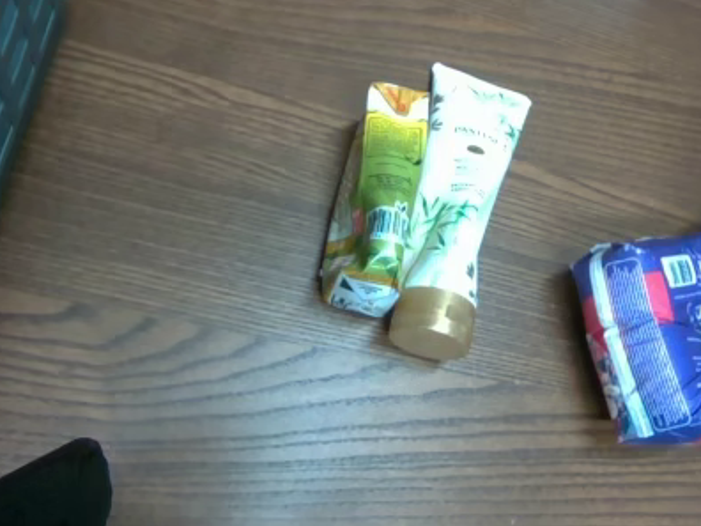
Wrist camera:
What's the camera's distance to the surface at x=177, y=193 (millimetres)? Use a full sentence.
From the lens, the surface at x=177, y=193 is about 360 millimetres away.

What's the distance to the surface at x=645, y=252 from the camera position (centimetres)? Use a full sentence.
Looking through the camera, the surface at x=645, y=252 is about 34.4 centimetres away.

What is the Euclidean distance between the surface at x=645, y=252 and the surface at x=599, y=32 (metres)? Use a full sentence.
distance from the surface at x=645, y=252 to the surface at x=599, y=32 is roughly 0.231 metres

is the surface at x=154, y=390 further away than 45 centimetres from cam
No.

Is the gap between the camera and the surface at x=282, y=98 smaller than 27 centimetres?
No.

